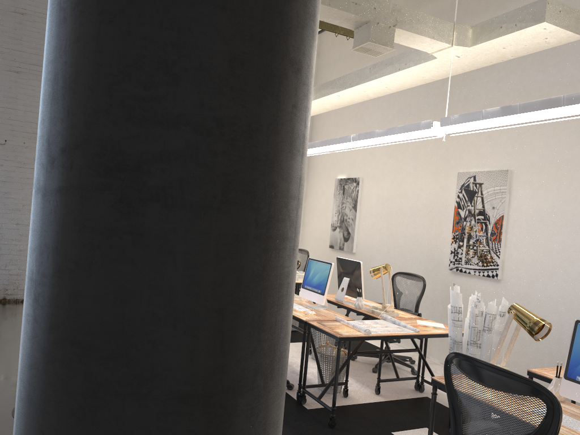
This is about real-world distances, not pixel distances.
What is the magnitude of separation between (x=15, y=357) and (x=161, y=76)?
5.09 m

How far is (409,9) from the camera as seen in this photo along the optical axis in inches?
150

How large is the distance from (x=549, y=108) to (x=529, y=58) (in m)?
2.50

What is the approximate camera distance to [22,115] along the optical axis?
24.1 feet

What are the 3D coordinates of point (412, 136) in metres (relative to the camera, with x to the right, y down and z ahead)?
(1.09, -0.79, 4.46)

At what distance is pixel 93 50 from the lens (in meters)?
0.79

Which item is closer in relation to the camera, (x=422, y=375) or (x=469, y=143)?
(x=422, y=375)

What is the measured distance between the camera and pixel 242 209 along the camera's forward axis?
83 cm

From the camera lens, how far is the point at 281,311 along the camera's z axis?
94cm

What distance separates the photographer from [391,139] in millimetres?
4723

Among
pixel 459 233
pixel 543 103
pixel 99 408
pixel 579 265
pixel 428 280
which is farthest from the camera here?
pixel 428 280

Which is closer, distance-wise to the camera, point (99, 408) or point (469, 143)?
point (99, 408)

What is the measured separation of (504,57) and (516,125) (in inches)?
38.4

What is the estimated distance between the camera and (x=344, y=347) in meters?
6.47

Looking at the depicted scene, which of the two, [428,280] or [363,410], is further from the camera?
[428,280]

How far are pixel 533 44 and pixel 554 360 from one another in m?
2.93

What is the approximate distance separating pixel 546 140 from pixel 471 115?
178cm

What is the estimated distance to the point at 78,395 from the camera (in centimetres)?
80

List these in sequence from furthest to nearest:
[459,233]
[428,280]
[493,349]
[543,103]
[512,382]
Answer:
[428,280], [459,233], [493,349], [543,103], [512,382]

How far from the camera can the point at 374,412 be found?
4.33 meters

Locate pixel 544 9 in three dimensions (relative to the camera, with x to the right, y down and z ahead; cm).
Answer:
(175, -148, 345)

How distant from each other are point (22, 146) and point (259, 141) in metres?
7.64

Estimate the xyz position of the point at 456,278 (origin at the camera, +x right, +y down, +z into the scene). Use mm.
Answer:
(1986, 635, 6000)
